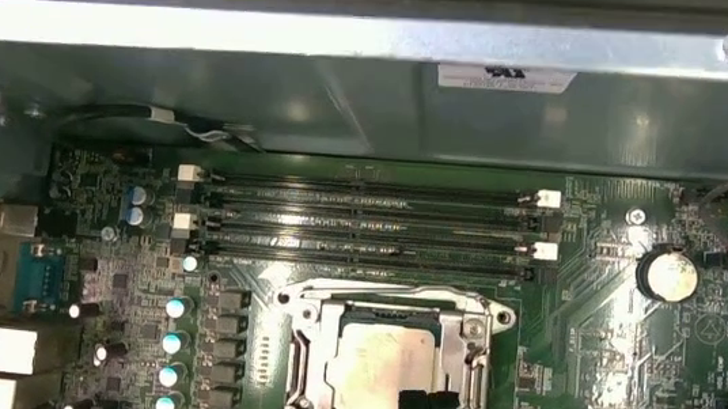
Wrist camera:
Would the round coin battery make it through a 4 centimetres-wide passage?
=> Yep
